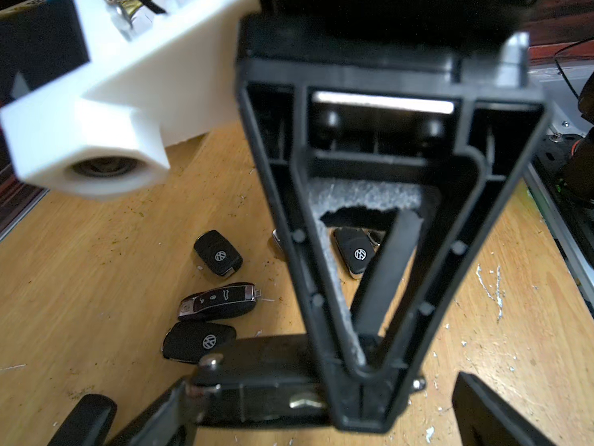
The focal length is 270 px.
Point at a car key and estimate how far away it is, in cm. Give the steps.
Location: (225, 303)
Edge pixels: (177, 314), (260, 293)
Span in pixels = sqrt((260 - 177)**2 + (314 - 293)**2) = 86 px
True span ~ 8.1 cm
Depth = focal length * true span / span in pixels = 270 * 8.1 / 86 = 25.4 cm
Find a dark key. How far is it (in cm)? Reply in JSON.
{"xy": [217, 252], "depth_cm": 29.8}
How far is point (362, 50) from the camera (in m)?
0.054
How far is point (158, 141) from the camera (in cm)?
8.4
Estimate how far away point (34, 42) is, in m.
0.068
